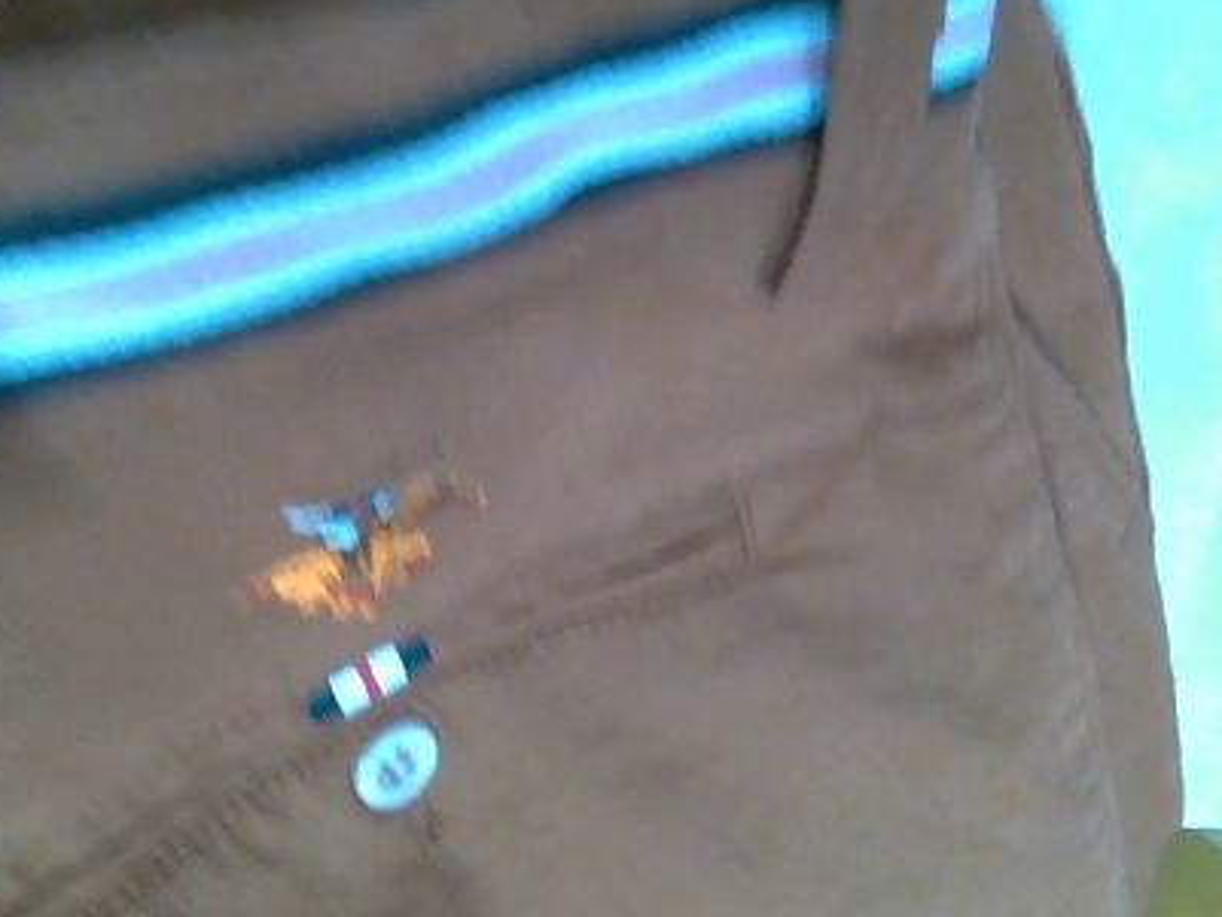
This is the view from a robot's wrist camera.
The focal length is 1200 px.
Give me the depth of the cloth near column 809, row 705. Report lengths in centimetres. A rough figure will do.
I'd estimate 25 centimetres.
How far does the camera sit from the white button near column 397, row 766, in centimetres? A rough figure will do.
Looks like 21 centimetres.
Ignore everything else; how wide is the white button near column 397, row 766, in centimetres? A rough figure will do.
I'd estimate 2 centimetres.
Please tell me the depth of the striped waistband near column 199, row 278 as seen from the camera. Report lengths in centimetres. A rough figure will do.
About 17 centimetres.
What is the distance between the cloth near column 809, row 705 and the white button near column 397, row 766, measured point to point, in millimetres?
87 millimetres or so.
